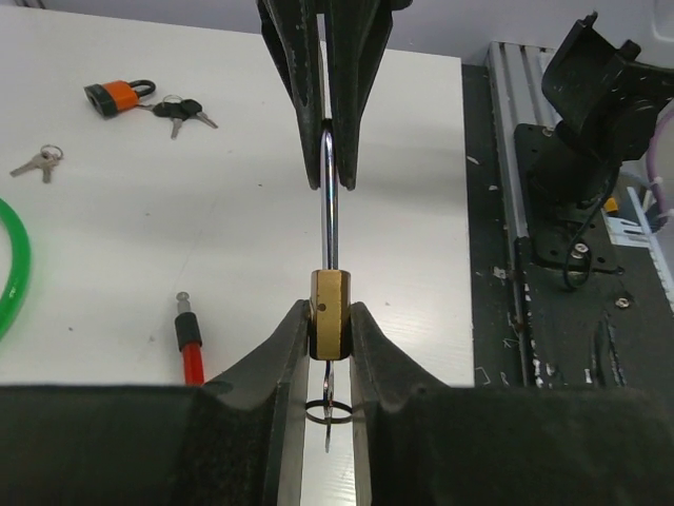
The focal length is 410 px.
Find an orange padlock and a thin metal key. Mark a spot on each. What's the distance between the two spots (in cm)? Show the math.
Orange padlock: pixel (116, 97), depth ≈ 45.1 cm
Thin metal key: pixel (191, 105), depth ≈ 46.2 cm
Gap across the image ≈ 8.1 cm
Depth gap = 46.2 - 45.1 = 1.1 cm
Total distance = √(gap across the image² + depth gap²) = √(8.1² + 1.1²) = 8.2 cm
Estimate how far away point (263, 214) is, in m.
0.38
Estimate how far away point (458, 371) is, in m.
0.30
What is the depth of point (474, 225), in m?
0.40
